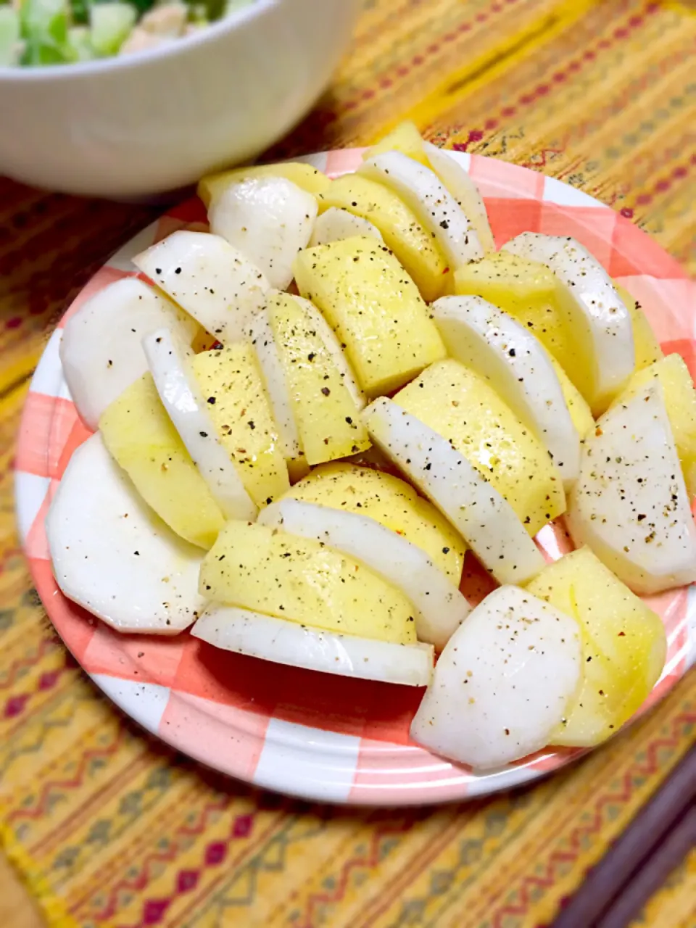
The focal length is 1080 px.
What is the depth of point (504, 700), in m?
0.265
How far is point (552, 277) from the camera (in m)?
0.301
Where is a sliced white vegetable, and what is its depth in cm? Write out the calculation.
Position in the image: (314, 647)
Edge pixels: (195, 625), (431, 671)
Span in the image = √((431 - 195)² + (671 - 625)²) = 240 px
Physical span ≈ 5.8 cm
Depth = focal length × physical span / span in the image = 1080 × 5.8 / 240 = 26.1 cm
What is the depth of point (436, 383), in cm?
29.5
